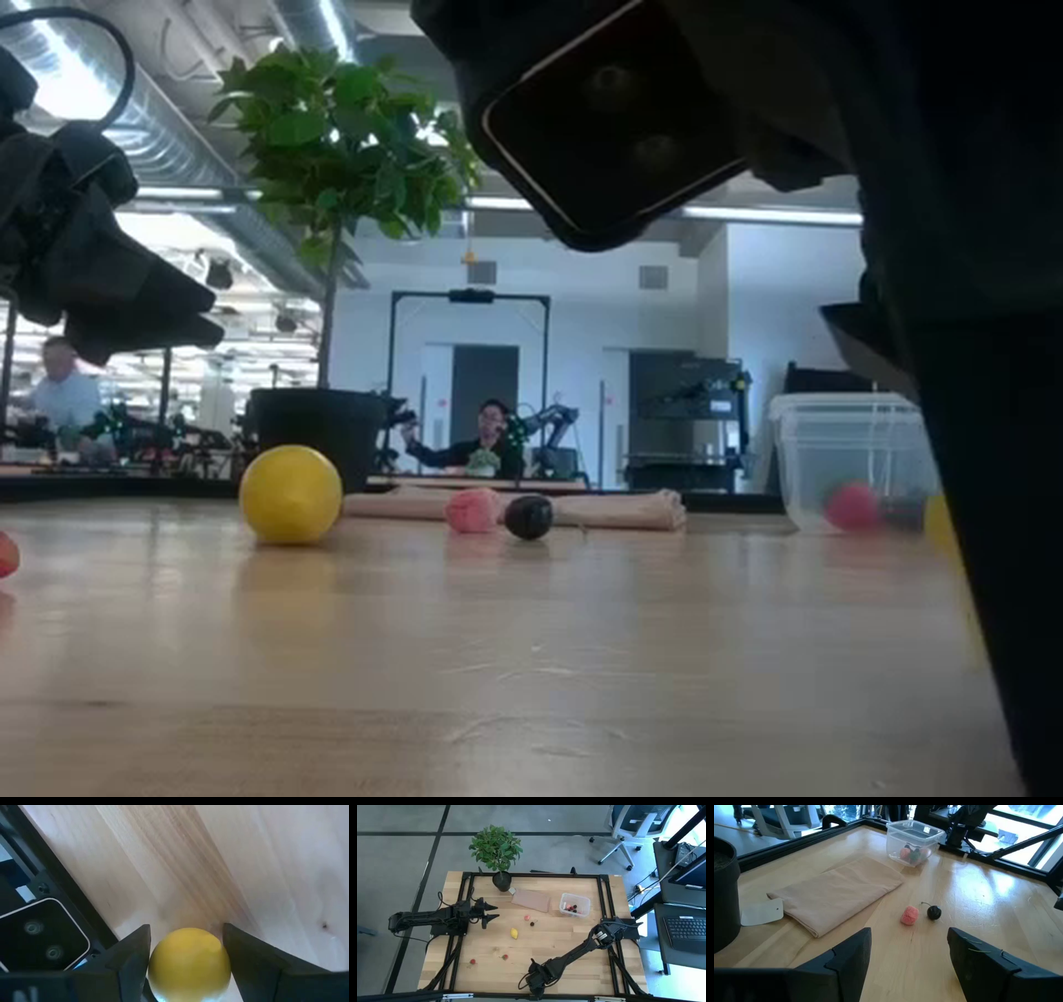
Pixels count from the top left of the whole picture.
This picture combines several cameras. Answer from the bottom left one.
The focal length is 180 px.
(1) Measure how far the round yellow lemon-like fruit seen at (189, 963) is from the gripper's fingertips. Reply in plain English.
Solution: Straight-line range from the fingertips to the round yellow lemon-like fruit seen at (189, 963): 0.026 m.
